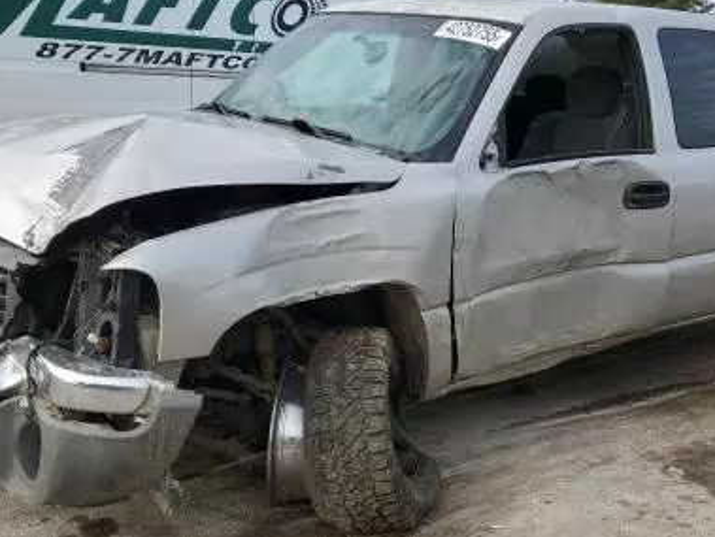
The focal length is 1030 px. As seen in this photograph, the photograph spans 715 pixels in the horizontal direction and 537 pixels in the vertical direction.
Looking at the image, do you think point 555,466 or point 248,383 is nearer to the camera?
point 248,383

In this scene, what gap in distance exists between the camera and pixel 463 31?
13.7 feet

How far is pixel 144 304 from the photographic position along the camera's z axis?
10.0ft

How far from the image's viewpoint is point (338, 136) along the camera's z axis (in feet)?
12.8

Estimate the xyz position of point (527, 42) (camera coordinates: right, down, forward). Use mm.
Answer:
(675, -900, 4081)

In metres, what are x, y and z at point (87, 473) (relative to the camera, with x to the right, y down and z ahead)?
(-0.75, 0.57, 2.91)

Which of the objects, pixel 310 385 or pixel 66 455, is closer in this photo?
pixel 66 455

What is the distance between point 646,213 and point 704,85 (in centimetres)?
86

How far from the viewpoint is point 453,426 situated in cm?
471

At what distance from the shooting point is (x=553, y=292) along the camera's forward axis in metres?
4.06

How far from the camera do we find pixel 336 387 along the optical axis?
3.41 metres

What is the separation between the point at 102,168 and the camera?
3159 mm

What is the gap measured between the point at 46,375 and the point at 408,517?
1.35 m

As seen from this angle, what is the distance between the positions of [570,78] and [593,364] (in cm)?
183

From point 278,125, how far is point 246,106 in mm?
461

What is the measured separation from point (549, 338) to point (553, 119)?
1.02 meters

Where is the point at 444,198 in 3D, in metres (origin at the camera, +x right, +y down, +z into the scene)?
(0.31, -0.25, 3.62)

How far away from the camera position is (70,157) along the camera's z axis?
336 cm

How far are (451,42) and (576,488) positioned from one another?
185 centimetres

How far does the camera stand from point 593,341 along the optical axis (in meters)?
4.37

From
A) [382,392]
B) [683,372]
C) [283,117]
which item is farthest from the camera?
[683,372]

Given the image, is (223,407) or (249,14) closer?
(223,407)

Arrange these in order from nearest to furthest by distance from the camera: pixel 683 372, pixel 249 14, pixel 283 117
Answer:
pixel 283 117, pixel 683 372, pixel 249 14
